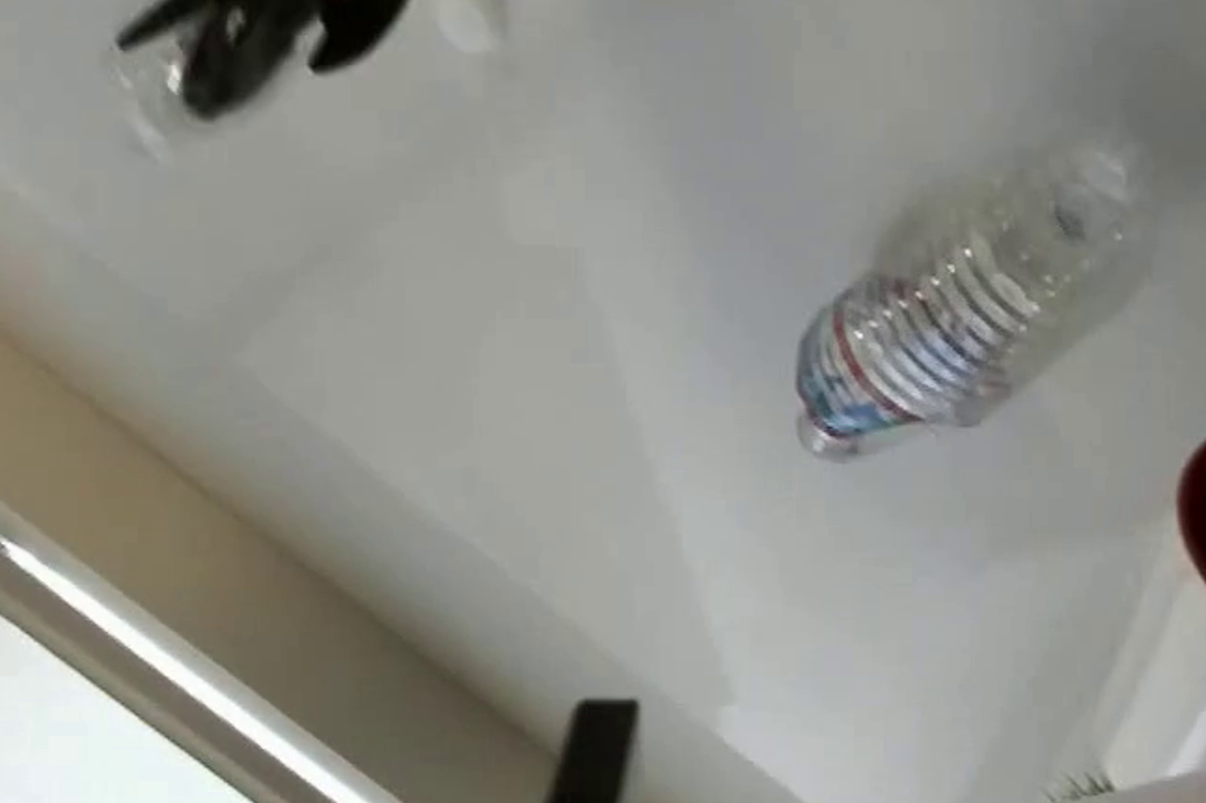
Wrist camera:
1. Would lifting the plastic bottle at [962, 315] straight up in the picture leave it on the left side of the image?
no
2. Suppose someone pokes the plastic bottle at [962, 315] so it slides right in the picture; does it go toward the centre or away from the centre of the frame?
away from the centre
